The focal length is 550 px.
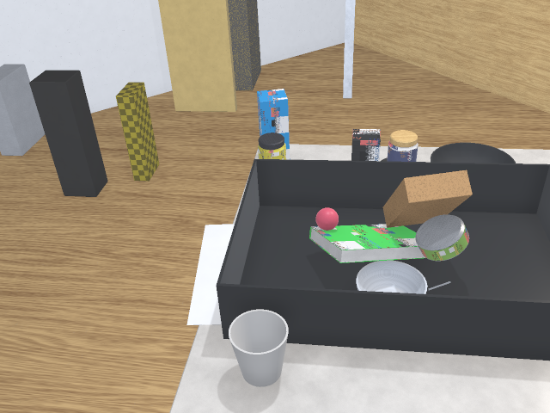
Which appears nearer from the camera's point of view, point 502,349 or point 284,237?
point 502,349

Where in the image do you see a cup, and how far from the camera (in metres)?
[259, 338], 0.866 metres

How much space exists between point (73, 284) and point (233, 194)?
96.6 centimetres

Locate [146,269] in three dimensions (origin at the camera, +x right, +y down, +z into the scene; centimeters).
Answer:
(-58.9, 28.9, 249.3)

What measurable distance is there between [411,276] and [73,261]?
199.1cm

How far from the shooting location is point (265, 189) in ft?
3.972

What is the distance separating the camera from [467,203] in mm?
1171

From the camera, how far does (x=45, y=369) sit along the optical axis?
6.686 ft

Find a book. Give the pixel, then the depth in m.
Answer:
(367, 243), 0.978 m

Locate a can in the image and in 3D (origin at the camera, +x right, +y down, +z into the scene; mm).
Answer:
(442, 237), at (281, 53, 929)

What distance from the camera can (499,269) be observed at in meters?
1.026

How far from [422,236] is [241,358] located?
384mm

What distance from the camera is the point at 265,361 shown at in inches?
31.00

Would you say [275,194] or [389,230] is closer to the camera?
[389,230]

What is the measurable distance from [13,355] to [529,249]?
189.3 cm

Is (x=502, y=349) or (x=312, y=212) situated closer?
(x=502, y=349)

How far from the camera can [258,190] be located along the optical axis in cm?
121.1

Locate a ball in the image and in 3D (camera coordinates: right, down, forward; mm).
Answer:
(326,218), at (96, 23, 1011)

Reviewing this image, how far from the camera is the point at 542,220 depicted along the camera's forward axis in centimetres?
112.8

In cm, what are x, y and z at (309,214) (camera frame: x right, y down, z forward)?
(7.6, 1.8, 119.8)

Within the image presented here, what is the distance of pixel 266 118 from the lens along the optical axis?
1.270 metres
